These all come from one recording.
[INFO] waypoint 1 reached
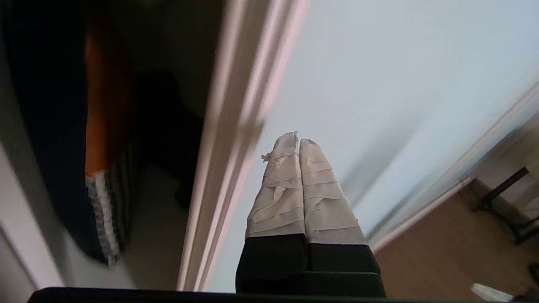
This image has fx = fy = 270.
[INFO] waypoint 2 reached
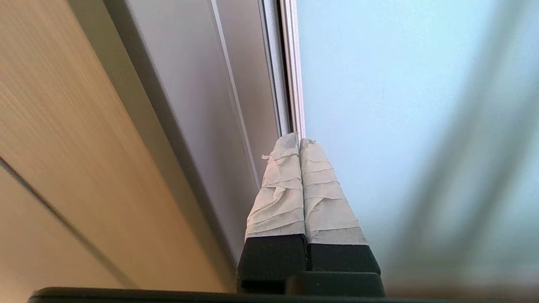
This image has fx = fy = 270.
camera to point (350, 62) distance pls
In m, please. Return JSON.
{"estimate_m": 0.385}
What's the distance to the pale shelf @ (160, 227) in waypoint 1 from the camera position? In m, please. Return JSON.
{"estimate_m": 0.583}
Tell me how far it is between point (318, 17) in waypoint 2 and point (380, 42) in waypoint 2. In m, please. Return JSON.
{"estimate_m": 0.092}
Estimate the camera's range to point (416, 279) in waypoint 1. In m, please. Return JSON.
{"estimate_m": 1.406}
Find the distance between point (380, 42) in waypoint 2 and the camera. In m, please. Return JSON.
{"estimate_m": 0.367}
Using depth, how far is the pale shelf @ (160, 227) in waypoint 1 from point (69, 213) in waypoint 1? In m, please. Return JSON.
{"estimate_m": 0.202}
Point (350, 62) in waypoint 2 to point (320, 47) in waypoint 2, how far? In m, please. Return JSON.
{"estimate_m": 0.049}
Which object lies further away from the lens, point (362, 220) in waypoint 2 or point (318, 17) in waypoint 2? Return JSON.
{"estimate": "point (362, 220) in waypoint 2"}
